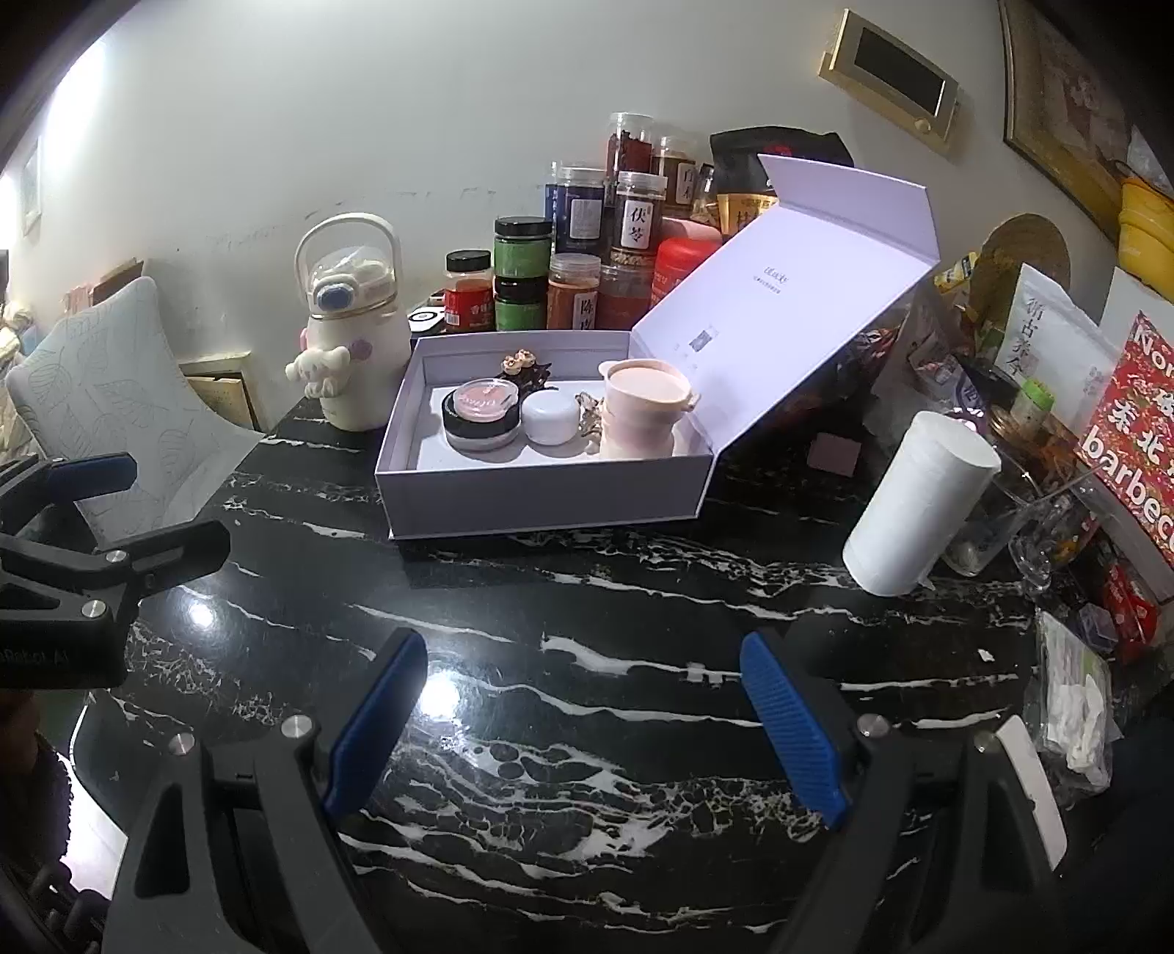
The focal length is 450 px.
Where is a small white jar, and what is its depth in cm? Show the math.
Position in the image: (549, 417)
Edges: (523, 432), (579, 405)
Size in pixels = √((579 - 523)² + (432 - 405)²) = 62 px
Real size ≈ 5.1 cm
Distance = focal length · real size / size in pixels = 450 · 5.1 / 62 = 37.0 cm
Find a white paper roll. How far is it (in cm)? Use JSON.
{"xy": [918, 507], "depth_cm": 23.5}
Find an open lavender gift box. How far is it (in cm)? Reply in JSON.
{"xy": [544, 492], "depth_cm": 29.1}
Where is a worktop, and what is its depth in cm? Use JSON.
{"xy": [588, 661], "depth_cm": 24.3}
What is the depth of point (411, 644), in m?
0.100
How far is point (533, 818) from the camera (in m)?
0.177
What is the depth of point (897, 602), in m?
0.281
